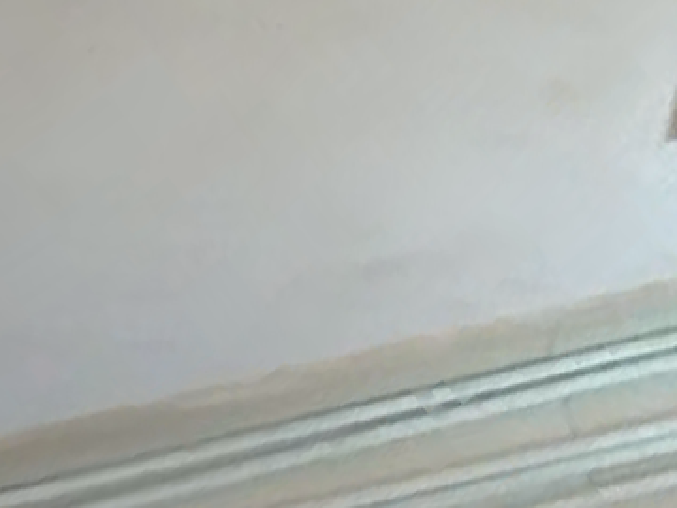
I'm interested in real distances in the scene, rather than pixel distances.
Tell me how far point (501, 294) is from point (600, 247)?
87mm

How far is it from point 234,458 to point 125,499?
0.308ft

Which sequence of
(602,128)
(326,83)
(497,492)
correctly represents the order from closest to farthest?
(326,83) → (602,128) → (497,492)

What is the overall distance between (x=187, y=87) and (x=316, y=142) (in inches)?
3.83

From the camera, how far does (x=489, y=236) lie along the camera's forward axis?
0.89 metres

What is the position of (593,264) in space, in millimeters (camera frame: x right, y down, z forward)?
(199, 8, 967)

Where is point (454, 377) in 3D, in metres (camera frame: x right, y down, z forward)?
(0.098, 0.104, 1.057)

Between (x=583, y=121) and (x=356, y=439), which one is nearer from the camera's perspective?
(x=583, y=121)

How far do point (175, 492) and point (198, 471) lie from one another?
24mm

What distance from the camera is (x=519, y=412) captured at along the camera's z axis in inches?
41.64

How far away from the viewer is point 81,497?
104.1 cm

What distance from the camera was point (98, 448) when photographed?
1.04 m

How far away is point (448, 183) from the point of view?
82.7 centimetres

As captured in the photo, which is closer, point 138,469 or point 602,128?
point 602,128

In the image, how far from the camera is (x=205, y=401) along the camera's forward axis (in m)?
1.03

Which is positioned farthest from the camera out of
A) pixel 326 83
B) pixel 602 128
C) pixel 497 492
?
pixel 497 492

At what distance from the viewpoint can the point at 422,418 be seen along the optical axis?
1.05m

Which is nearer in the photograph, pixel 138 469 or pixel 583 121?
pixel 583 121

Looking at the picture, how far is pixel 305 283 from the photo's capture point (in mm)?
887

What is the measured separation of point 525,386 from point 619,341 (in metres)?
0.10

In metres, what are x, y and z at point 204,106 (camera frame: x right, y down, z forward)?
(-0.077, -0.085, 0.725)

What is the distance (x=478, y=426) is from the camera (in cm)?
105.0

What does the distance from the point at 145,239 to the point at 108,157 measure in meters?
0.08
